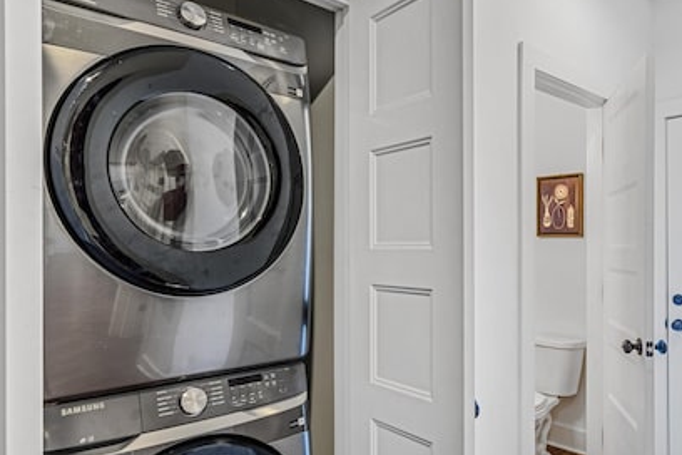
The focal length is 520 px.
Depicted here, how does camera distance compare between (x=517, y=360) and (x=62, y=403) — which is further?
(x=517, y=360)

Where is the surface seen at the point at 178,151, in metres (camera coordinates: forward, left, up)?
(1.36, 0.39, 0.18)

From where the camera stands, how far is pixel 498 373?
191 cm

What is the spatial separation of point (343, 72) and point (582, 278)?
7.38 feet

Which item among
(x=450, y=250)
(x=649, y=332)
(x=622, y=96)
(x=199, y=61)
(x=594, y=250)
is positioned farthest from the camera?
(x=594, y=250)

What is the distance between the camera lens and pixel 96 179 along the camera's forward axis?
3.97ft

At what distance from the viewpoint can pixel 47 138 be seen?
117cm

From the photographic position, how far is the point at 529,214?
6.65ft

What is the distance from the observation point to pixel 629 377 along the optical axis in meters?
2.04

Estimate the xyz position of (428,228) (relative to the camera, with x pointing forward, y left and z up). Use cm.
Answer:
(123, -22, 0)

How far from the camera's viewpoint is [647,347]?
5.98 feet

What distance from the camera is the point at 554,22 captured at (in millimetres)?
2243

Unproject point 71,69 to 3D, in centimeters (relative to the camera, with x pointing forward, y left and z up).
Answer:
(122, 56, 33)

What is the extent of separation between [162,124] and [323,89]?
624 millimetres

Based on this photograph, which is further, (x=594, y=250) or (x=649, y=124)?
(x=594, y=250)

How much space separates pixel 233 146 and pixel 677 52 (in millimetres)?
2708

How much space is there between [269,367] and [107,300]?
0.46 metres

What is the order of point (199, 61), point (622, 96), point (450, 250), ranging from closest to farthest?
point (450, 250) < point (199, 61) < point (622, 96)

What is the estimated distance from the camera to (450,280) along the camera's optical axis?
1.16 meters

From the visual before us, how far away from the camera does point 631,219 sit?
201cm

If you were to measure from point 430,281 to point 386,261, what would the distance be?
0.61 feet

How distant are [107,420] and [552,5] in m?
2.27

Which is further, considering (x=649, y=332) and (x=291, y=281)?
(x=649, y=332)
